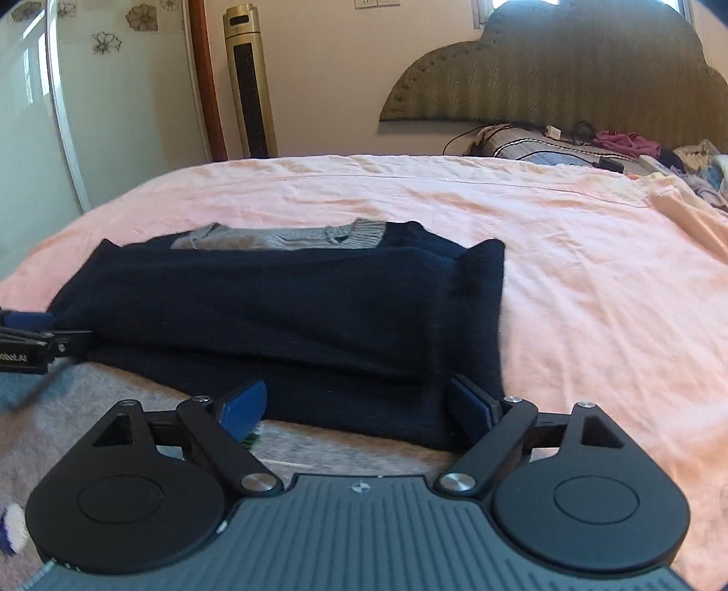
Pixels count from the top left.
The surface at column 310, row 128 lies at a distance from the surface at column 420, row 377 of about 133 centimeters.
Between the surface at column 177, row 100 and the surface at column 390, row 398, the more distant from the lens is the surface at column 177, row 100.
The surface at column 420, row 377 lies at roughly 15 centimeters from the camera.
